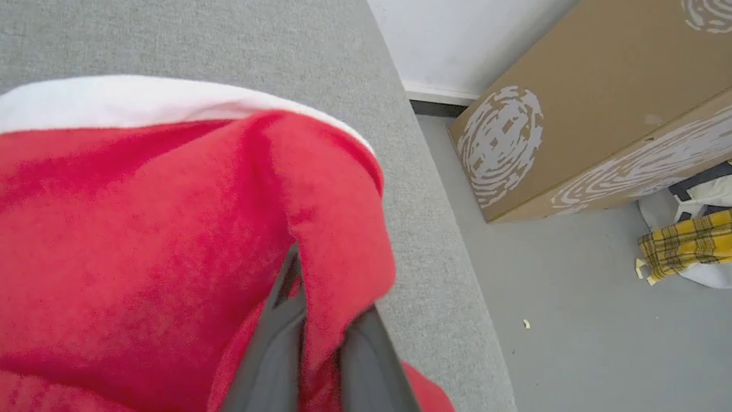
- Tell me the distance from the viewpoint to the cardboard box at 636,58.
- 59.7 centimeters
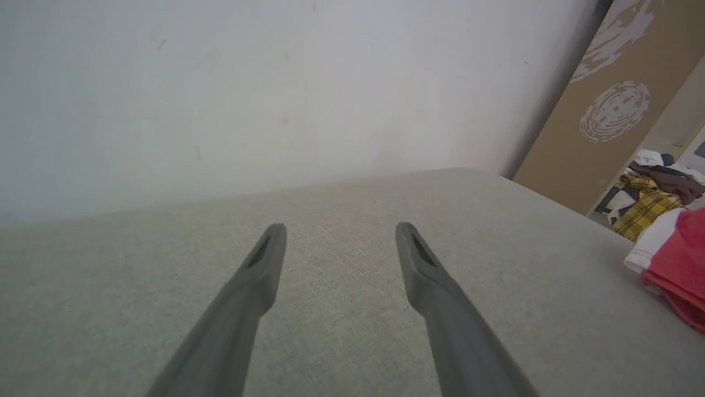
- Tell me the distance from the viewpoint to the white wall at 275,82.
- 37.3 centimeters
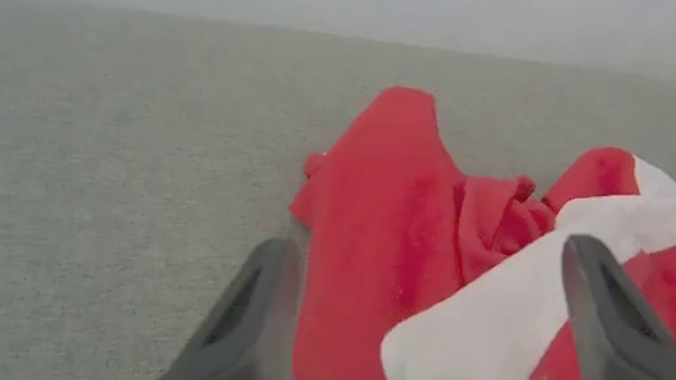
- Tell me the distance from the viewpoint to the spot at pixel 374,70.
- 38.2 centimeters
